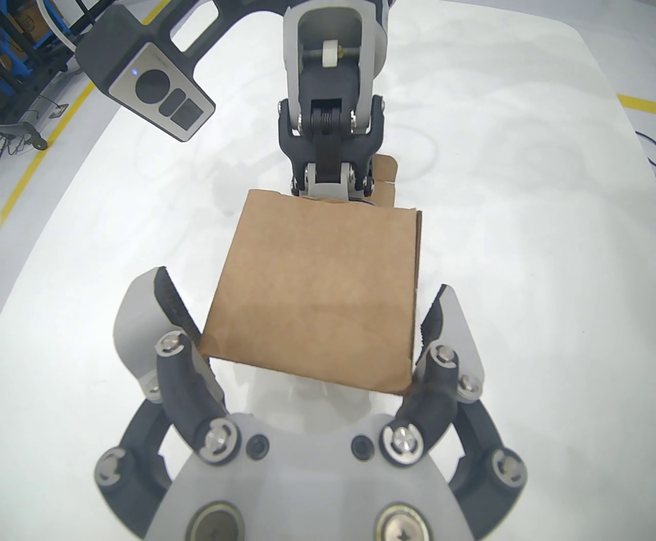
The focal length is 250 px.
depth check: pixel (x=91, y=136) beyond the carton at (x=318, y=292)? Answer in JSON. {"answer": true}
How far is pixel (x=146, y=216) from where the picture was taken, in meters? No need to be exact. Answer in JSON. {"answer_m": 0.22}
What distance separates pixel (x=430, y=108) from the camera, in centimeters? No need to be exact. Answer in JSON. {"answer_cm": 24}
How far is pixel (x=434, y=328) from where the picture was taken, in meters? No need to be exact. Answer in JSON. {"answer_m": 0.10}
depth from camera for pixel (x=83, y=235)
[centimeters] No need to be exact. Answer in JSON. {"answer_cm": 22}
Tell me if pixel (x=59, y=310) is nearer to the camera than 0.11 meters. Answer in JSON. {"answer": false}
